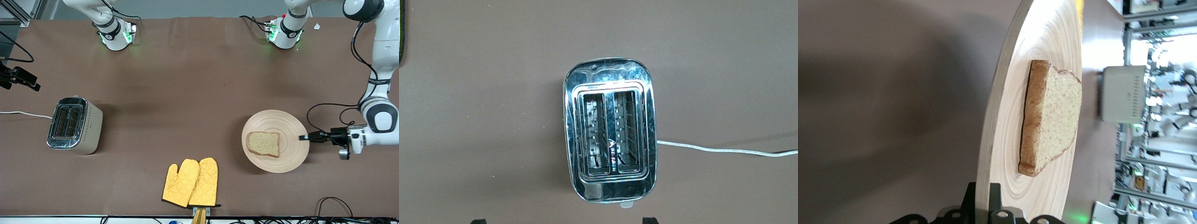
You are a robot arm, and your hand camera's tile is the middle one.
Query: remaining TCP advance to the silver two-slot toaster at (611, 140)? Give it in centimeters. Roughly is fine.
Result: 28cm.
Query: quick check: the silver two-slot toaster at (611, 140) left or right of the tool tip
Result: Right.
